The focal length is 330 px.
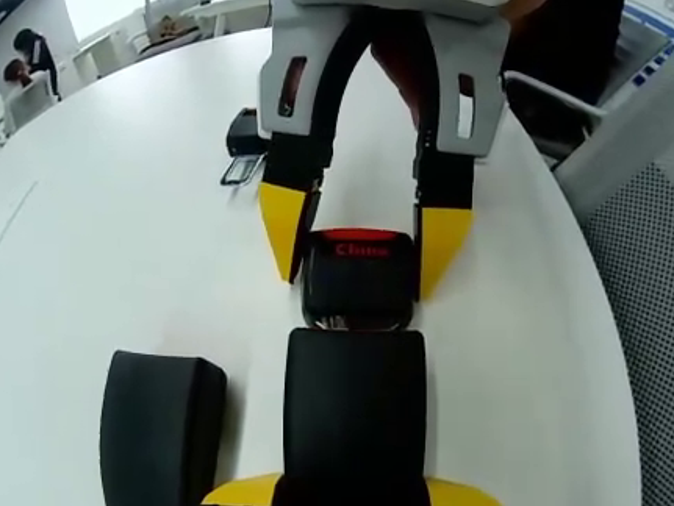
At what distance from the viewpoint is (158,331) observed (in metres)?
0.151

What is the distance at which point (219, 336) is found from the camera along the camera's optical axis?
14.8cm

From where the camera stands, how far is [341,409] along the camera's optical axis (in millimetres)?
100

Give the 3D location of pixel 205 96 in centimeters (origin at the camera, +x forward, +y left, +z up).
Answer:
(32.4, 14.5, 18.3)

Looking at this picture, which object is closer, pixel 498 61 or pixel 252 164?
pixel 498 61

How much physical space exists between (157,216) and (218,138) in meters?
0.092

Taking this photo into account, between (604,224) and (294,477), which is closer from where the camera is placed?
(294,477)

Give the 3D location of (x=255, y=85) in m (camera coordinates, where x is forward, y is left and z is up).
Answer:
(0.325, 0.088, 0.189)

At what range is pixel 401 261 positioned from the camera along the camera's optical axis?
0.460 ft

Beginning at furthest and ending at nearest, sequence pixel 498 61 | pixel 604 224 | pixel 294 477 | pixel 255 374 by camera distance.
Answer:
pixel 604 224 > pixel 255 374 > pixel 498 61 > pixel 294 477

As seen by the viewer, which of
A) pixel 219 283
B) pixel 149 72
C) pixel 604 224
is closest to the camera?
pixel 219 283

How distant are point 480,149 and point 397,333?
0.081 metres

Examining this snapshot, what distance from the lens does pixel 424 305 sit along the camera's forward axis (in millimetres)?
154

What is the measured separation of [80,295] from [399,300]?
0.651ft

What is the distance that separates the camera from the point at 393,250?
0.467 feet

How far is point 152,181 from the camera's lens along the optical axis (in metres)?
0.231

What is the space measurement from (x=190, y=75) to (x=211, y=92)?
109mm

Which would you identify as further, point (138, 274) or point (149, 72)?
point (149, 72)

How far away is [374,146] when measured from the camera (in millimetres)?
235

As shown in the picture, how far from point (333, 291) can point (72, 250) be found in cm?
21.2

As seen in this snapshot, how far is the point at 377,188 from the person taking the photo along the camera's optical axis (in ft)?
0.674

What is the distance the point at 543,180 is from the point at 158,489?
0.296 metres

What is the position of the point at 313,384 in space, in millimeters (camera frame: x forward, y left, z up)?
(106, 8, -44)
